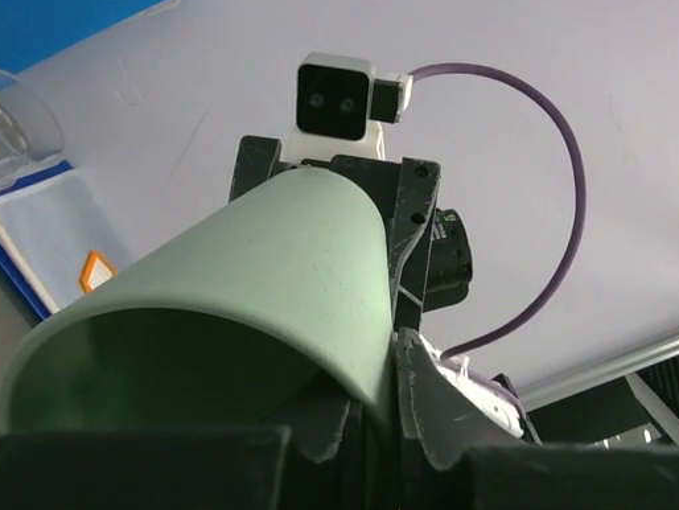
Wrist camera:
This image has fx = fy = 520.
The photo places the point at 481,201 at a depth of 29.8 inches.
From the look of it, the point at 180,70 is 27.4 inches from the camera.
The point at 375,111 sits 12.0 inches from the camera.
The actual distance between the point at 481,201 and the point at 470,175 is close to 1.7 inches.
Measured from the camera, the point at 614,239 is 30.6 inches away.
Of the point at 621,402 and the point at 189,15, the one nearer the lens is the point at 189,15.
The range from the camera to the point at 470,175 is 29.3 inches.
